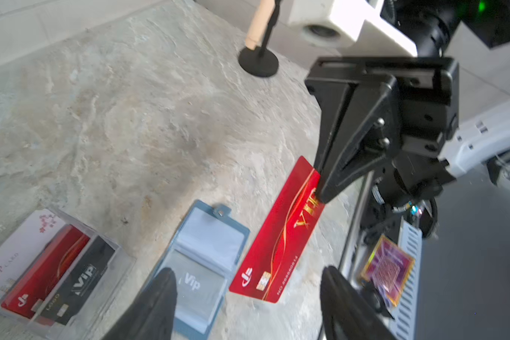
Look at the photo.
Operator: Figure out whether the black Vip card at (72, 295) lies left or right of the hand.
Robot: left
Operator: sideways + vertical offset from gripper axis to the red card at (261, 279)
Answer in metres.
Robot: right 0.011 and down 0.059
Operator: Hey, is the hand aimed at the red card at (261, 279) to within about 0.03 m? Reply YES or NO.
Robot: NO.
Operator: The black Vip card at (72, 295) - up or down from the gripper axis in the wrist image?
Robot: down
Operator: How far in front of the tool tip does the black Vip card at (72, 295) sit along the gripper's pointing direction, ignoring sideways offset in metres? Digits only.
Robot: 0.124
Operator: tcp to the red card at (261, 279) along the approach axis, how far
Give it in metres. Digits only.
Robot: 0.042
